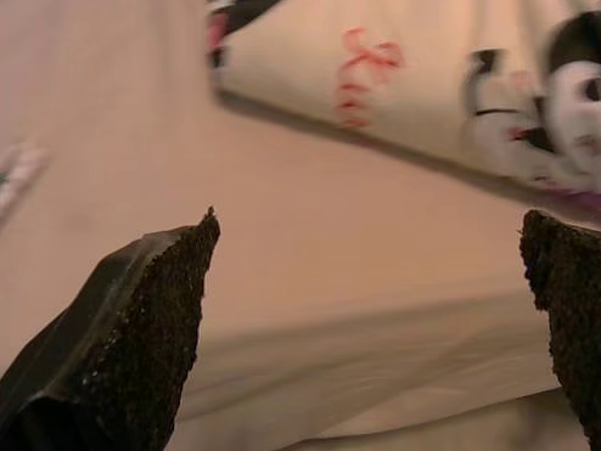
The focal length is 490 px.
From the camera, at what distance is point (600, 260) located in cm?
7.8

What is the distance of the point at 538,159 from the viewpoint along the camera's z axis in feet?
1.159

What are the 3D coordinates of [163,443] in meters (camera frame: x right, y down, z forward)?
(-0.023, 0.036, 0.086)

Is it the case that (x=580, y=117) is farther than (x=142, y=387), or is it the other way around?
(x=580, y=117)

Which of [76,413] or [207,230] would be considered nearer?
[76,413]

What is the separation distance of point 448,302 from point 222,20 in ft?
1.047

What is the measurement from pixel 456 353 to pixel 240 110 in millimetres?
290

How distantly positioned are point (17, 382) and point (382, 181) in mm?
360

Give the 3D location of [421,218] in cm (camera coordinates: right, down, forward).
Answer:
(9.7, -0.6, 38.9)

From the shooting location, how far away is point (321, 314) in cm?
37.7

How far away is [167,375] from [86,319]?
0.021 m

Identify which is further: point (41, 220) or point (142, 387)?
point (41, 220)

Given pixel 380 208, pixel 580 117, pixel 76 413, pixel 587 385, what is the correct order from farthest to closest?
pixel 380 208, pixel 580 117, pixel 587 385, pixel 76 413

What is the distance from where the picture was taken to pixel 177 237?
9.0 cm

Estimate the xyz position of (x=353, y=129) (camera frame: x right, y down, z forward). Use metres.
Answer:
(0.046, -0.084, 0.423)

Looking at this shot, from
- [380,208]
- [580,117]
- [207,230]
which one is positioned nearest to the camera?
[207,230]

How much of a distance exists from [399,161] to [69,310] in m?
0.365

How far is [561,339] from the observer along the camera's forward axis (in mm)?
91

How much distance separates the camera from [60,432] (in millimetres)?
62

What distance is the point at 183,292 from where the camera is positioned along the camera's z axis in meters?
0.092

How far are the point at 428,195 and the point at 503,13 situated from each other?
0.477 feet

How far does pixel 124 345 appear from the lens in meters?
0.069

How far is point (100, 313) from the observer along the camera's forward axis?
7.0 centimetres
